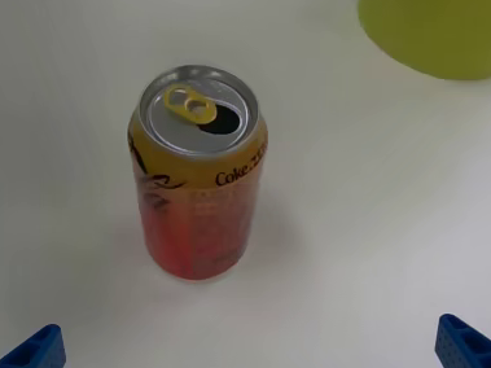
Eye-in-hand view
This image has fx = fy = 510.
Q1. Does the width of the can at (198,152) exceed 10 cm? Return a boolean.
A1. false

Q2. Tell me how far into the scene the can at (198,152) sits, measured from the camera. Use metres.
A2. ~0.217 m

